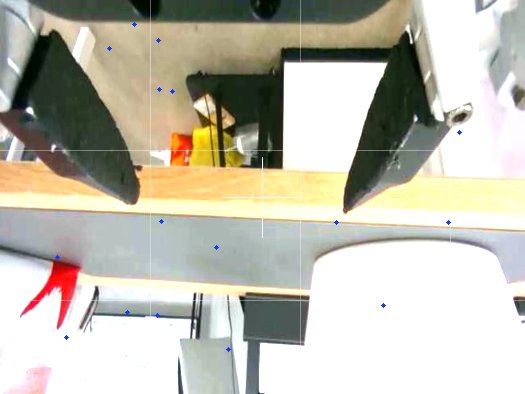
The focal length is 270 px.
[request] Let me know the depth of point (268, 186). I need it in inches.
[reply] 9 inches.
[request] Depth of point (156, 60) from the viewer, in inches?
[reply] 47 inches.
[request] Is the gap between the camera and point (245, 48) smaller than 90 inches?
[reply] Yes.
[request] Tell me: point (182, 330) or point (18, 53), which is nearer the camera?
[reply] Point (18, 53).
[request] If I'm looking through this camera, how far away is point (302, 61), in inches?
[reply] 43 inches.
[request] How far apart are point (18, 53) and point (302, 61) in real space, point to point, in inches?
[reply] 44 inches.
